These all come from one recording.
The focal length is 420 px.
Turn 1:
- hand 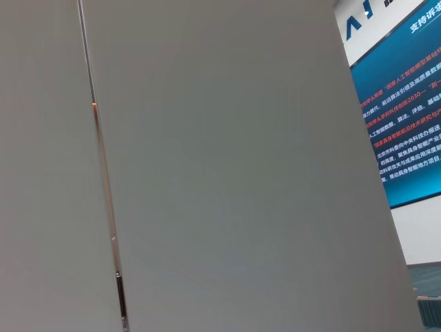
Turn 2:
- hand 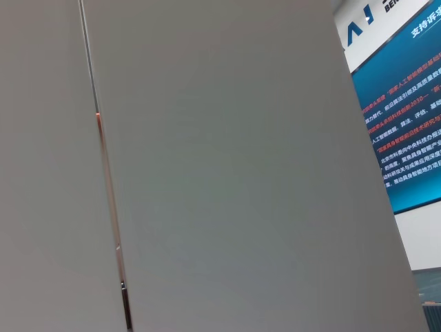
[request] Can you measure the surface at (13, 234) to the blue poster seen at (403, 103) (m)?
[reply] 6.68 m.
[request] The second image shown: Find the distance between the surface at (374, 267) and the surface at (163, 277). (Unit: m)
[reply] 0.30 m.
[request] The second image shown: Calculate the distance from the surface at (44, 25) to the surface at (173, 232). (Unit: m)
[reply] 0.26 m.
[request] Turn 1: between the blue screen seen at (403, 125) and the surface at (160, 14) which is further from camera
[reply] The blue screen seen at (403, 125).
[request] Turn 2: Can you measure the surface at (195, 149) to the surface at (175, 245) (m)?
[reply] 0.11 m.
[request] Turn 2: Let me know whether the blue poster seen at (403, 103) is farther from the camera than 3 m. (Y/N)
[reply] Y.
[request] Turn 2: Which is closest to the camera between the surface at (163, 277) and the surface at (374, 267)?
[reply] The surface at (163, 277).
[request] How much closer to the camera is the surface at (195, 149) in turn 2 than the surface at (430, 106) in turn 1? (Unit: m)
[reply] 5.40 m.
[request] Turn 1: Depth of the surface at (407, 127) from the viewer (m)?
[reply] 6.27 m.
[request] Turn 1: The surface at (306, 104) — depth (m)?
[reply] 0.57 m.
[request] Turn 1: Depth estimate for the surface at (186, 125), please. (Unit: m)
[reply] 0.49 m.
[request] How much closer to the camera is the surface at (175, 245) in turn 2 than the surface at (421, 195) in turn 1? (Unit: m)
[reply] 5.38 m.
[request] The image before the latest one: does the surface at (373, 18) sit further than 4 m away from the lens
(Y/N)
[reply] Y.
